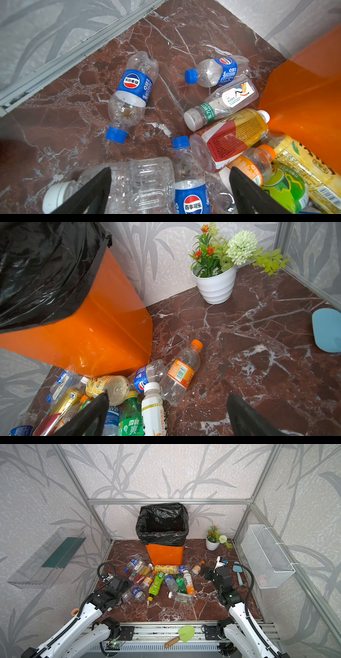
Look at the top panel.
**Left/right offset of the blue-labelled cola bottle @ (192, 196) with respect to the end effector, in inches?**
right: 1.3

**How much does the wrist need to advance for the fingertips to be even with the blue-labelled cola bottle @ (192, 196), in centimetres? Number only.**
3.6

